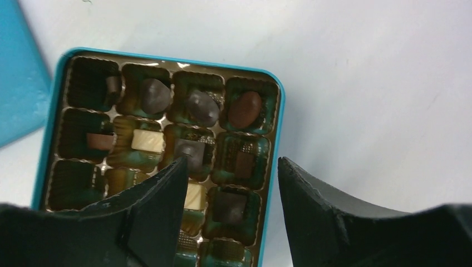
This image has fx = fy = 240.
Suppose the teal box at pixel column 87, row 172 moved straight down the image without any sideways drift. Would it end up in the left half of the frame?
[1] no
[2] yes
[2]

After a left-right mirror of this image, would the lid at pixel column 25, row 78 sit in the left or right half?
[1] left
[2] right
[2]

